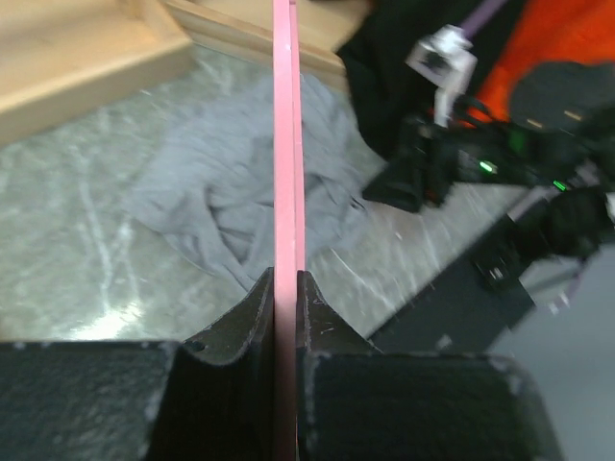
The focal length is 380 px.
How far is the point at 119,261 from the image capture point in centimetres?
40.5

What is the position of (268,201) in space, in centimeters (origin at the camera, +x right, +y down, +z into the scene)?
(-4.4, -3.7, 43.7)

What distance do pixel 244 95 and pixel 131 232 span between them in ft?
0.715

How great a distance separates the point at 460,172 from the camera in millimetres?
352

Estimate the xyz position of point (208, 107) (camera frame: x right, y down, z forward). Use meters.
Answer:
(-0.128, -0.164, 0.490)

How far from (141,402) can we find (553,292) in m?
0.668

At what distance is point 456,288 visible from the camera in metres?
0.519

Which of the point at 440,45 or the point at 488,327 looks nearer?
the point at 440,45

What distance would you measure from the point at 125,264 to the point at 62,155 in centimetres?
14.6

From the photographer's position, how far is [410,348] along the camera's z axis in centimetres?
47.2

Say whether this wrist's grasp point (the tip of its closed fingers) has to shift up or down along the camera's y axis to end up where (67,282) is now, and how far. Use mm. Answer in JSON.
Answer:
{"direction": "down", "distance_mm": 34}

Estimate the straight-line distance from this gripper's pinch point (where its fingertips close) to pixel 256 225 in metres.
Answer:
0.286

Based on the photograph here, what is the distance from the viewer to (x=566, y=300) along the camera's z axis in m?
0.570

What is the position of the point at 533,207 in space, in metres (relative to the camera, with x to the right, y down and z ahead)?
(0.364, -0.040, 0.597)

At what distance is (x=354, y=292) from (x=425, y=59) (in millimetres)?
274

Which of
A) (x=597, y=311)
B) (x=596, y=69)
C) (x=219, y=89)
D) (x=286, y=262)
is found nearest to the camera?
(x=286, y=262)

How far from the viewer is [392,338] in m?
0.469

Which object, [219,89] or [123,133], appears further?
[219,89]

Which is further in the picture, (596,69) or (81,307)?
(81,307)

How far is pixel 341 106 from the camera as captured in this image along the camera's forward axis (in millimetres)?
555

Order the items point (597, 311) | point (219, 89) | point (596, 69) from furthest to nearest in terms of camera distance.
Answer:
1. point (597, 311)
2. point (219, 89)
3. point (596, 69)

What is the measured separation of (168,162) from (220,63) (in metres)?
0.179

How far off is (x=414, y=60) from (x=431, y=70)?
2.2 centimetres

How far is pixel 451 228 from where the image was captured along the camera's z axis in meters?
0.551

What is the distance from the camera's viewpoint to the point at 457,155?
1.134ft

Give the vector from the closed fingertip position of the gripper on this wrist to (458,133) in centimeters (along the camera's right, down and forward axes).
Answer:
(14.7, -11.0, 19.7)

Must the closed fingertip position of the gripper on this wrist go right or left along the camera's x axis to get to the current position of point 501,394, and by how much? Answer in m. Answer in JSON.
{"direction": "right", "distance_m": 0.023}
